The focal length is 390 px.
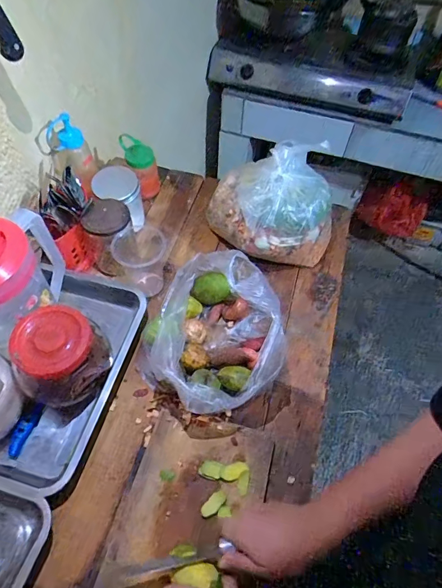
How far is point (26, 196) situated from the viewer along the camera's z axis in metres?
0.719

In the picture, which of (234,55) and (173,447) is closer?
(173,447)

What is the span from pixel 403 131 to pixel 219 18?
72.6cm

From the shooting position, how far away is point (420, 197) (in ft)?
5.513

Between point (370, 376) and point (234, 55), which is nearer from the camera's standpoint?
point (234, 55)

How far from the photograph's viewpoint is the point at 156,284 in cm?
76.6

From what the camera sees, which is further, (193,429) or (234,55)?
(234,55)

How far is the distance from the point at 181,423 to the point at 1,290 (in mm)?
313

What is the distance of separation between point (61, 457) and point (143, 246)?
411mm

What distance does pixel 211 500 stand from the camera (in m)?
0.537

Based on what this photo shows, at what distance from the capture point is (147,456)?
570mm

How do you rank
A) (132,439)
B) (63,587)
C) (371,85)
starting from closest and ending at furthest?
(63,587) < (132,439) < (371,85)

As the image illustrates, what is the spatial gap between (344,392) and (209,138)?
3.850 feet

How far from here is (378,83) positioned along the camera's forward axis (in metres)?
1.326

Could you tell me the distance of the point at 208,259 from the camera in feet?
2.152

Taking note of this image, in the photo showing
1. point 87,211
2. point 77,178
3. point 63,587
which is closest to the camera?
point 63,587

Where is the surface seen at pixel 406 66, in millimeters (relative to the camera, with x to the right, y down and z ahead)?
(685, -843, 1454)

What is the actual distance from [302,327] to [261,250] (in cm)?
15.8

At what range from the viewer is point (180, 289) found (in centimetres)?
66.0

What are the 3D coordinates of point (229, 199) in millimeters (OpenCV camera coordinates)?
(16, -175, 730)

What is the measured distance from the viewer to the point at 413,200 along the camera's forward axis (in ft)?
5.568

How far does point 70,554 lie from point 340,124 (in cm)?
143.2

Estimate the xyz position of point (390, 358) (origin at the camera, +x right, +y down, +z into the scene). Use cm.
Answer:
(65.2, 24.8, 151.8)
